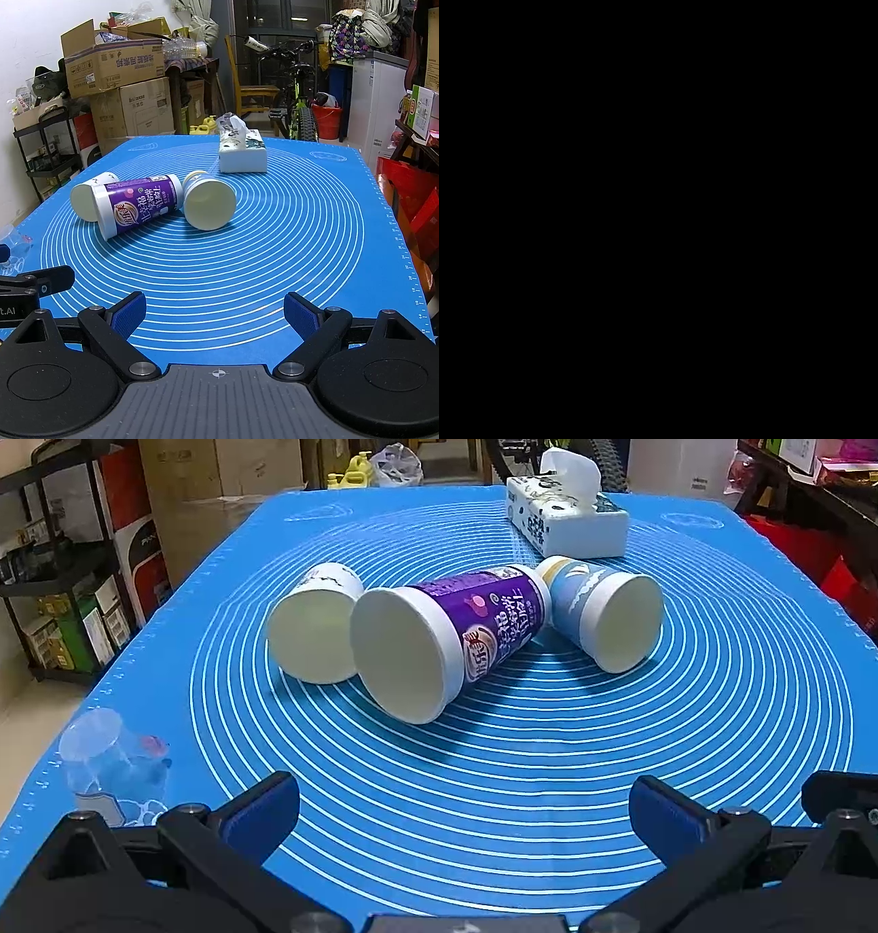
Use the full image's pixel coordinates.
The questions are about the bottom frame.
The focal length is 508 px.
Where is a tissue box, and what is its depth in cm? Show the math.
Pixel: (566, 516)
Endpoints: (529, 543), (601, 491)
Apparent size = √((601 − 529)² + (543 − 491)²) = 89 px
Real size ≈ 8.8 cm
Depth = focal length × real size ÷ apparent size = 508 × 8.8 ÷ 89 = 50.2 cm
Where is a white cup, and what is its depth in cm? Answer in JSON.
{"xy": [317, 628], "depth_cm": 31.0}
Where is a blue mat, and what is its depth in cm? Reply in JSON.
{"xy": [534, 791], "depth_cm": 25.9}
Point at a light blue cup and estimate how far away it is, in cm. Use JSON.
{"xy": [603, 611], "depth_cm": 30.8}
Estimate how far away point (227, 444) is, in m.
0.954
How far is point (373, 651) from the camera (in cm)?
29.7
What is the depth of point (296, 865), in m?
0.217
